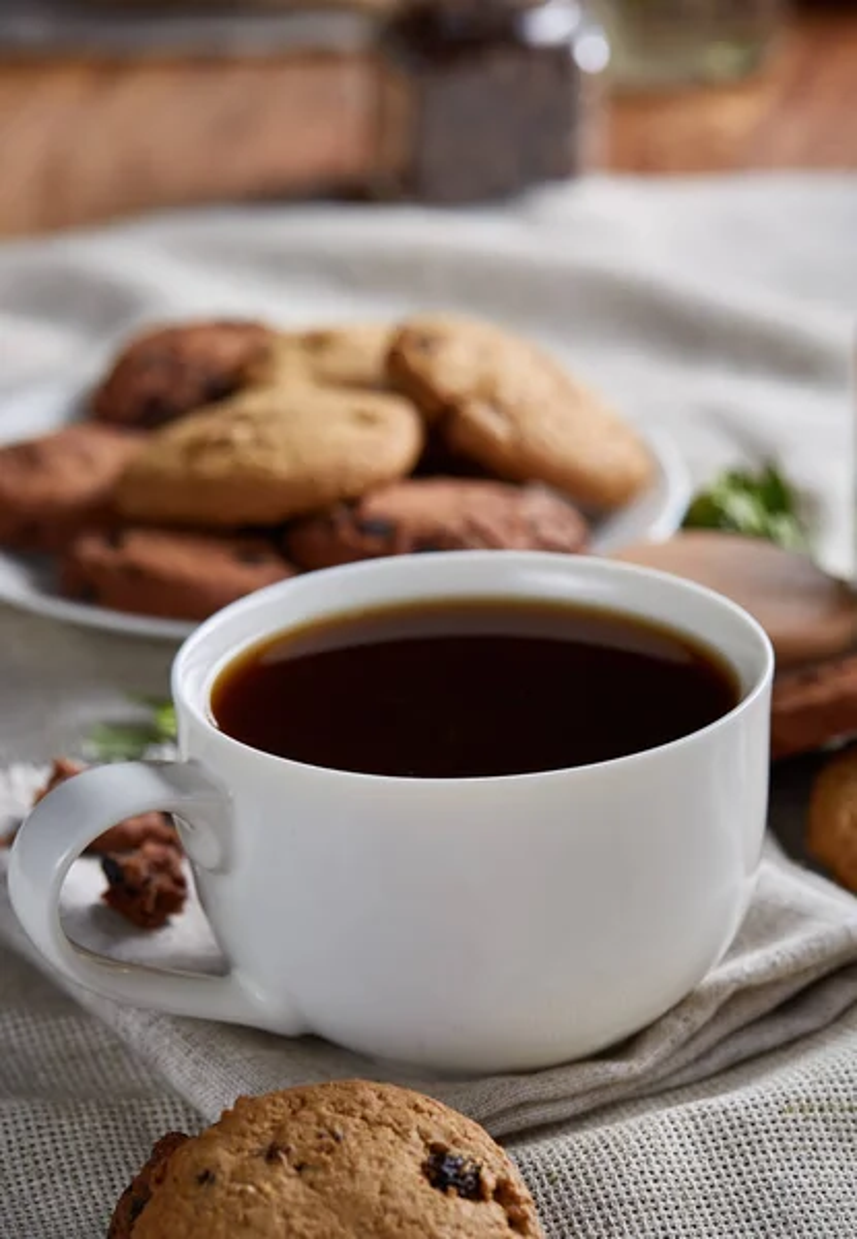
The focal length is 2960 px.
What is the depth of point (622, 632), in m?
0.503
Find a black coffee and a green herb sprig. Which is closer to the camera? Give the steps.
Black coffee: pixel (471, 690), depth ≈ 48.9 cm
Green herb sprig: pixel (752, 506), depth ≈ 68.5 cm
Comparison: 48.9 < 68.5
Closer: black coffee
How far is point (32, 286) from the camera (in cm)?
92.9
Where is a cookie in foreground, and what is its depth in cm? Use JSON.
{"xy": [329, 1171], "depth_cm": 42.1}
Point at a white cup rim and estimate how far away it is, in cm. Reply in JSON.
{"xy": [432, 564], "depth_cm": 51.3}
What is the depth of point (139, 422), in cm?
71.5
